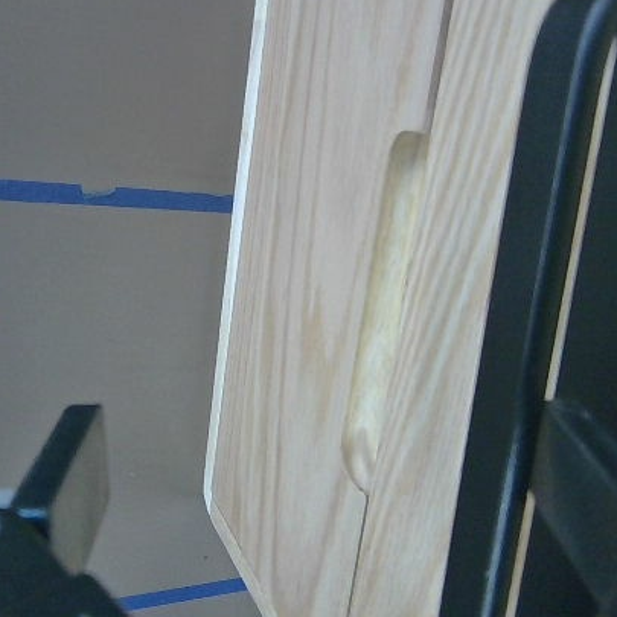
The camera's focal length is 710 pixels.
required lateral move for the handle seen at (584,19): Right.
